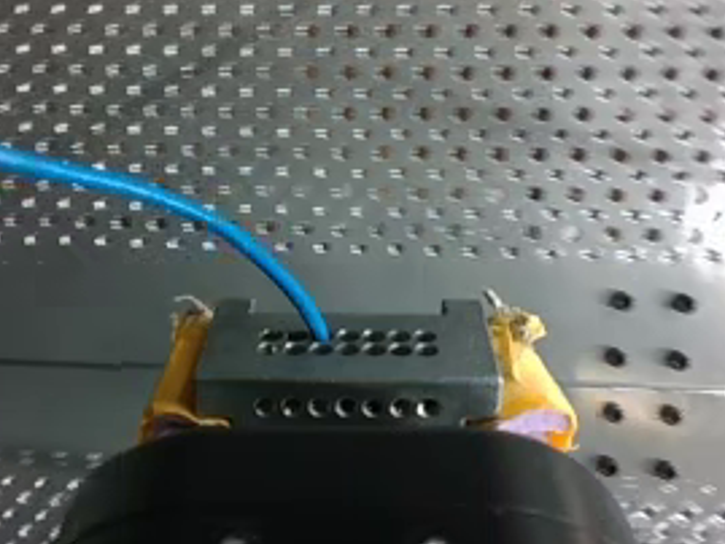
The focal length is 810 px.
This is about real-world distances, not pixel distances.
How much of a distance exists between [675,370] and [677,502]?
7.8 cm

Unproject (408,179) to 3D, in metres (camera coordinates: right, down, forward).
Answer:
(0.024, -0.049, 0.431)

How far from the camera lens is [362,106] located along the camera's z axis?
42.9 cm

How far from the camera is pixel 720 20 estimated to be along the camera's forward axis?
41.0cm

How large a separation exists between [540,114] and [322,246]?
0.441ft

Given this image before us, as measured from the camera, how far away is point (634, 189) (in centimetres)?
42.9

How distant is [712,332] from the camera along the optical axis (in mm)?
433

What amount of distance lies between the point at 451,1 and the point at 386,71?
0.047 m

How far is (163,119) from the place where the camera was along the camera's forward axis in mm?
441

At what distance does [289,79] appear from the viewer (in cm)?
43.2

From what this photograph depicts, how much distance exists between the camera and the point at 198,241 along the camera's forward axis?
446 millimetres

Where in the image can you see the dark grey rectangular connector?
(343, 372)

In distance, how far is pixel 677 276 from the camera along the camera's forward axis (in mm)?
429

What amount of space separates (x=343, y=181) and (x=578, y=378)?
0.166 meters

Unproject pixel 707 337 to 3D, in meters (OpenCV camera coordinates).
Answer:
(0.183, 0.035, 0.433)
